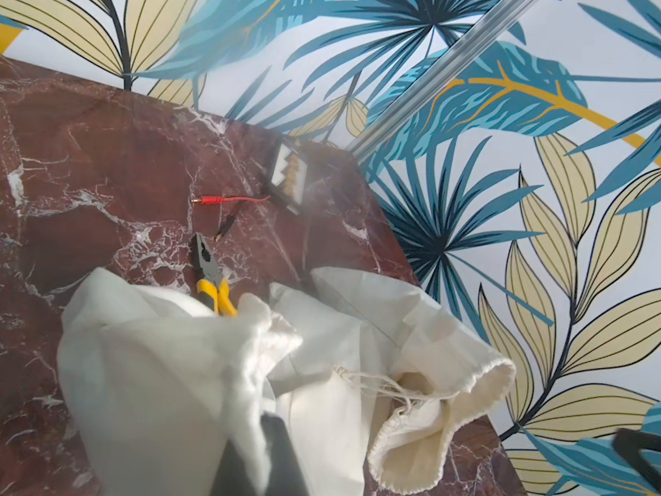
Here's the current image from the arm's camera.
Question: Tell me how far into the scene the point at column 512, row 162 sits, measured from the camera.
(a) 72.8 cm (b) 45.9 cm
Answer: a

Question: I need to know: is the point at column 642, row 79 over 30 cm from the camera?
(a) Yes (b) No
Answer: a

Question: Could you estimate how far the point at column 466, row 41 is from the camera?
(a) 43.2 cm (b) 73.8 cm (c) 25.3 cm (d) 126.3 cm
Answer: b

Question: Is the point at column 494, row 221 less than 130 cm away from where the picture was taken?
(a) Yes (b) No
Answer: a

